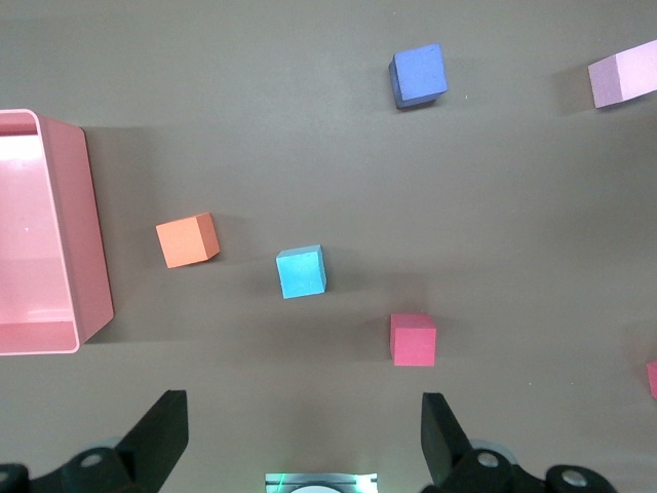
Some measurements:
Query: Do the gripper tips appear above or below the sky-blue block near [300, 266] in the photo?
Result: below
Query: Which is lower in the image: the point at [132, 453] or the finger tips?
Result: the point at [132, 453]
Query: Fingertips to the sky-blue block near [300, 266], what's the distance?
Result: 38.6 centimeters
